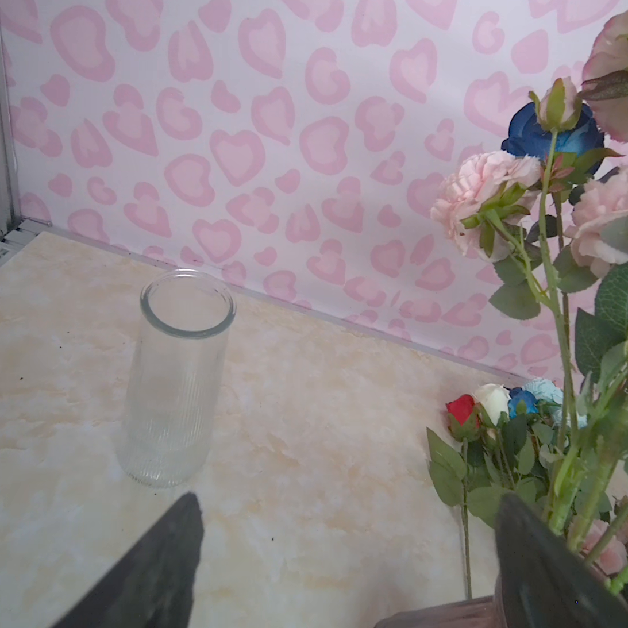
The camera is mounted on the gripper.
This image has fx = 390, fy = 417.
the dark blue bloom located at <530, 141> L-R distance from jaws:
right 0.138 m
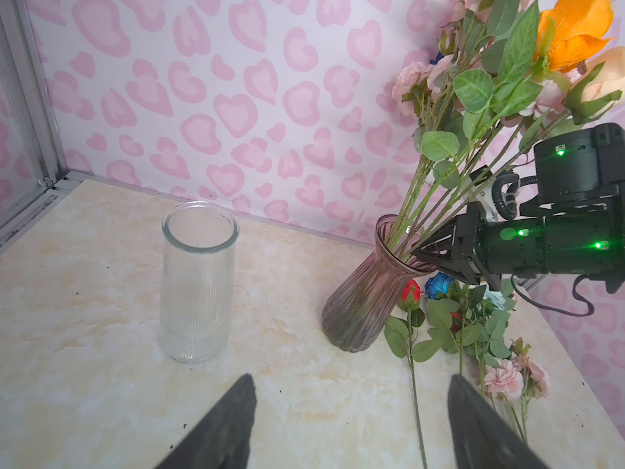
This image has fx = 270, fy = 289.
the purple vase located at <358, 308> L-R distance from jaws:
right 0.017 m
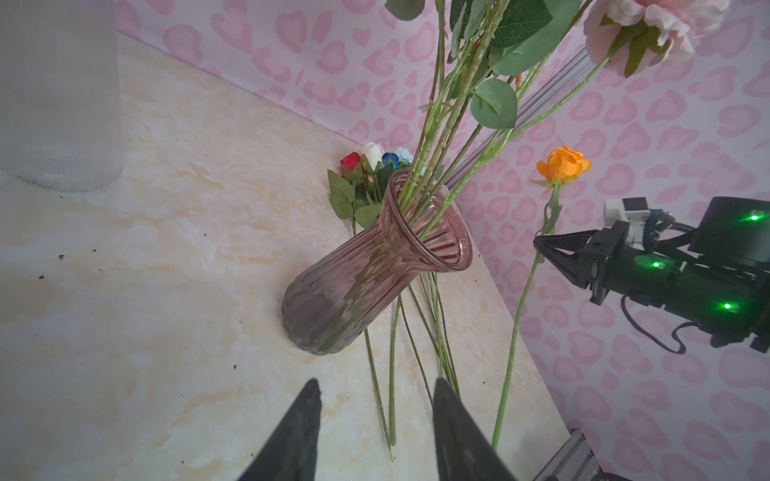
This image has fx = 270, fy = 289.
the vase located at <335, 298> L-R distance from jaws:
left 0.037 m
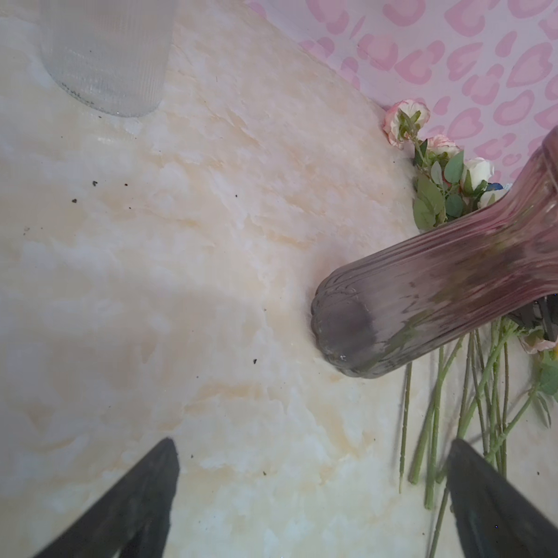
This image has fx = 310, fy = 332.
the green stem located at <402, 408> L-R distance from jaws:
right 0.100 m
